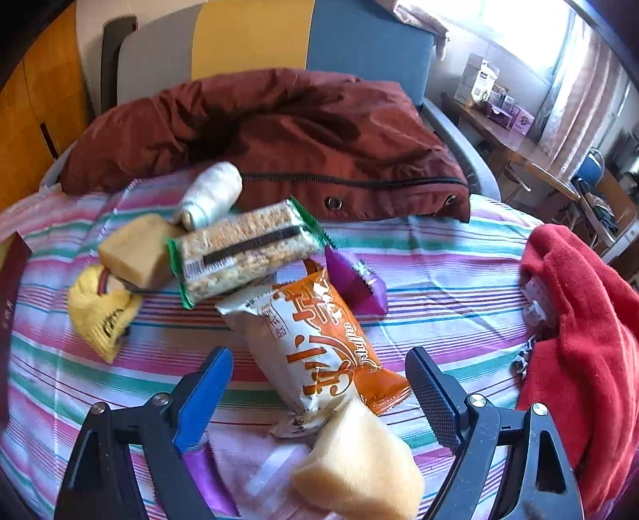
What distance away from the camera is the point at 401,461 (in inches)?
3.44

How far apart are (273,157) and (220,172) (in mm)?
56

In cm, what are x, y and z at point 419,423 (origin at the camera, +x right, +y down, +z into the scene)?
(7.5, 10.6, 14.9)

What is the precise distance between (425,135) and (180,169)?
1.015 feet

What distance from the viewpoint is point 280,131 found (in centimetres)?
21.2

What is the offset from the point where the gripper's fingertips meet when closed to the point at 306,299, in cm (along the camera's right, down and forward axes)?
(-0.8, -2.7, 0.2)

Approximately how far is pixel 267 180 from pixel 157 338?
6.80 inches

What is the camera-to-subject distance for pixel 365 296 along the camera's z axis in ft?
0.470

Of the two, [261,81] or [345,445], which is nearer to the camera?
[345,445]

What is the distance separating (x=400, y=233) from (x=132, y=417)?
0.833 ft

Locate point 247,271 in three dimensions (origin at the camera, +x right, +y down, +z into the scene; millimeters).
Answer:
(-45, -6, 150)

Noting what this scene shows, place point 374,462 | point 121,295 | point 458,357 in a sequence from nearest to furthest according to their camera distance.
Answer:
1. point 374,462
2. point 121,295
3. point 458,357

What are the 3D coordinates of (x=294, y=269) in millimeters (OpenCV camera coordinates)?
(-20, -9, 202)

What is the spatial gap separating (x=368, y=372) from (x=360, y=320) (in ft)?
0.236

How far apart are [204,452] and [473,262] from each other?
0.962 ft

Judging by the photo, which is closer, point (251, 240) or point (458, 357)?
point (251, 240)

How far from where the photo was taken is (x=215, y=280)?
0.473ft

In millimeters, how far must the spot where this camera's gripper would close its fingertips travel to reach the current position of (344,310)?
24

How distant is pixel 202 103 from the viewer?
20.0 centimetres

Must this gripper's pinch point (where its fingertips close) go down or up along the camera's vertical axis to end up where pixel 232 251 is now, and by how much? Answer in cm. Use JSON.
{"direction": "up", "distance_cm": 5.6}

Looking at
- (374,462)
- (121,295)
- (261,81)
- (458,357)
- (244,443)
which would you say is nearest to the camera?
(374,462)

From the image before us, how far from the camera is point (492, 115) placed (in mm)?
601

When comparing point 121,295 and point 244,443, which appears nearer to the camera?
point 244,443

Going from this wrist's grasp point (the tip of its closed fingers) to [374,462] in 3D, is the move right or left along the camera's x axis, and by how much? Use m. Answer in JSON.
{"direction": "right", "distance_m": 0.024}

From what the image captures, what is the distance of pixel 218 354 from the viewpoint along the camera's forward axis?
0.329 ft

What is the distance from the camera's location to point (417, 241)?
9.31 inches

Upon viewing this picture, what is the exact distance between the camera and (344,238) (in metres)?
0.229
